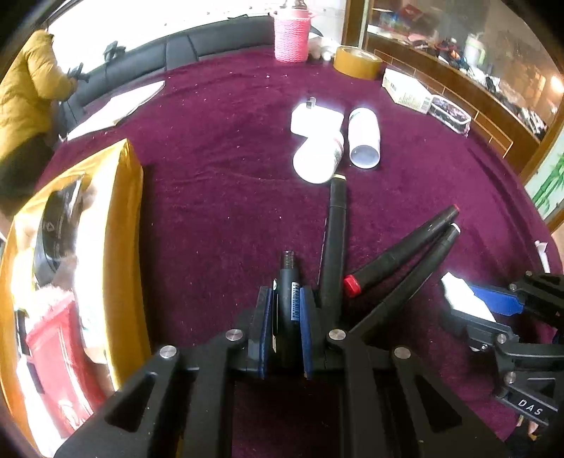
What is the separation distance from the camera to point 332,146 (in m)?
0.157

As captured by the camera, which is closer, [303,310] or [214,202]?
[303,310]

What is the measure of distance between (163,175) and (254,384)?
19.4 cm

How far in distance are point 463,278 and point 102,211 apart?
0.931 ft

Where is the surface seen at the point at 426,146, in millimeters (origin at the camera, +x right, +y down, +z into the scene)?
(192, -123, 223)

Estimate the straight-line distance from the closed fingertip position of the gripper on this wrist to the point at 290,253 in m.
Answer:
0.026

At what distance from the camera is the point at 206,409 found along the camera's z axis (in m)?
0.041

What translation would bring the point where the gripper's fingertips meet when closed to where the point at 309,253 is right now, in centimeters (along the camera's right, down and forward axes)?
(1.8, -2.5, 1.4)

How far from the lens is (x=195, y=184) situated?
0.175m

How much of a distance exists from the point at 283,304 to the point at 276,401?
59 millimetres

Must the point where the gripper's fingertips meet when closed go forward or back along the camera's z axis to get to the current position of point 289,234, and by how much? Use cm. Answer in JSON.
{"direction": "forward", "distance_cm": 2.1}

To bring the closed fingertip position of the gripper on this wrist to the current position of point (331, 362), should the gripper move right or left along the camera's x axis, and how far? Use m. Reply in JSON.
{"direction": "right", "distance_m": 0.017}

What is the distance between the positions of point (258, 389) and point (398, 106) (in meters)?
0.421

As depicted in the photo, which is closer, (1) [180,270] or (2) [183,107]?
(1) [180,270]

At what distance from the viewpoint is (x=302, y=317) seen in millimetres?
92

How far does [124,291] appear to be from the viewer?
0.331 ft

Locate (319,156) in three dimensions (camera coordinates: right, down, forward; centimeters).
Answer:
(2.7, -6.1, 15.1)

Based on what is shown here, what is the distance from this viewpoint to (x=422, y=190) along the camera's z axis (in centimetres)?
17.9

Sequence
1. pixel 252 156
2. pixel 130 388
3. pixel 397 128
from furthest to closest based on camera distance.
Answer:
pixel 397 128 → pixel 252 156 → pixel 130 388

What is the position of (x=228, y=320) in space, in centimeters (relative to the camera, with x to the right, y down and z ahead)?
(-3.2, 4.9, 12.1)

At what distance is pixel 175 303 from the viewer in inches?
4.88

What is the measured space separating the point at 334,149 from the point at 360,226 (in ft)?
0.207

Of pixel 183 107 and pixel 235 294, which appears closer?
pixel 235 294

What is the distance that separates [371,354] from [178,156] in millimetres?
230

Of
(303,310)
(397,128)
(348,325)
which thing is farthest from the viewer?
(397,128)

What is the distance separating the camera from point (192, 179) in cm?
17.8

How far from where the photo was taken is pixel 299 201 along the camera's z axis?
167 millimetres
